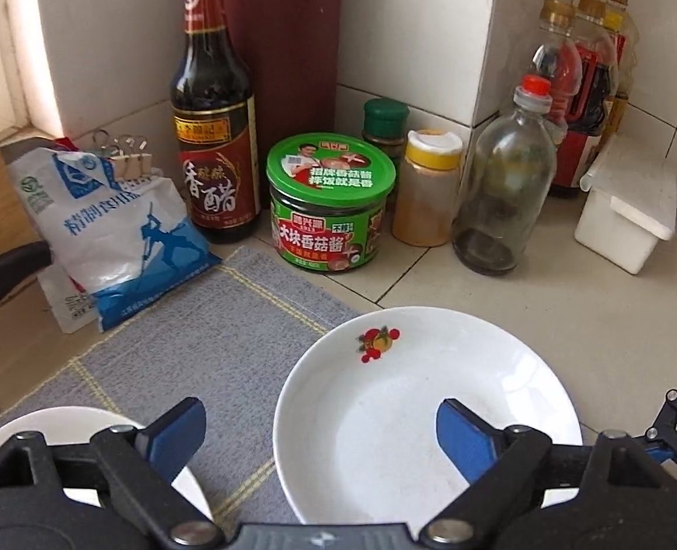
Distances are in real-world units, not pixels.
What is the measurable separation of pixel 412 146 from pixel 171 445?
31.1 cm

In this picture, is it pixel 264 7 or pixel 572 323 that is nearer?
pixel 264 7

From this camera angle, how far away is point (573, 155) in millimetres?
451

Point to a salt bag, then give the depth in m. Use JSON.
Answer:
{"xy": [117, 225], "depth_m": 0.299}

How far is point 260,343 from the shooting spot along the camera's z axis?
30.5 centimetres

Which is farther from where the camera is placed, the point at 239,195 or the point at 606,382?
the point at 239,195

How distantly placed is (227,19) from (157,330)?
25.8 centimetres

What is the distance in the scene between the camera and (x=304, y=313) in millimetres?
327

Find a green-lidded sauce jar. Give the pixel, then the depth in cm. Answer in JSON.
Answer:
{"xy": [330, 202], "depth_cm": 31.2}

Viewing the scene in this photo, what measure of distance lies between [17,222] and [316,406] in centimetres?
25.3

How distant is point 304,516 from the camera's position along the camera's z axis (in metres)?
0.18

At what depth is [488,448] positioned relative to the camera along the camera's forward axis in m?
0.10

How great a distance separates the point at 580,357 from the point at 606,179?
0.660ft

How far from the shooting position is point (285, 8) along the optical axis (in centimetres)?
31.4

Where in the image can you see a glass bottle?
(505, 178)

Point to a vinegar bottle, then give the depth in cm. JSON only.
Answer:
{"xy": [213, 103], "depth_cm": 30.4}

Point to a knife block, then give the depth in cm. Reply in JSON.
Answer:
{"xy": [286, 56], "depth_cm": 34.6}

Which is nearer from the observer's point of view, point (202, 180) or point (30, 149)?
point (30, 149)

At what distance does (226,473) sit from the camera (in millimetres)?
229

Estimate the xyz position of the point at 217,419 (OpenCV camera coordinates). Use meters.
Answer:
(-0.075, 0.090, 0.256)

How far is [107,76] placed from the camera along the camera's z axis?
12.68 inches

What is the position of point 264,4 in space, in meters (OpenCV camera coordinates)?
(-0.058, -0.223, 0.304)

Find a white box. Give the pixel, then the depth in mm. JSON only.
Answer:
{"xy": [628, 208], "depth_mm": 356}
